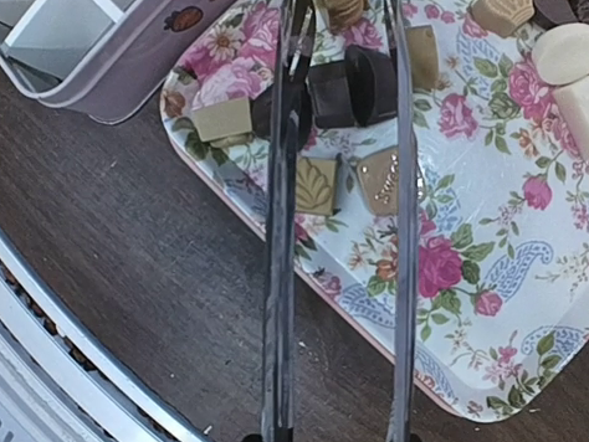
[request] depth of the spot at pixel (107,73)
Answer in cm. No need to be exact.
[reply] That's 14 centimetres.
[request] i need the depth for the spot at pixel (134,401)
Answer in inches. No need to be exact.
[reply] 8 inches, roughly.
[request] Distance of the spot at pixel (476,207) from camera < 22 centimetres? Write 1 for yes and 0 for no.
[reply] 1
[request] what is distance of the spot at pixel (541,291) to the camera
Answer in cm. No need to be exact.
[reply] It's roughly 17 centimetres from the lens.
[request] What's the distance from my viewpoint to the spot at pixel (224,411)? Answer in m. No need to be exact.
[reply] 0.19 metres, roughly.
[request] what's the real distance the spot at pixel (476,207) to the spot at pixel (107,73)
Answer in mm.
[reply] Looks like 157 millimetres.
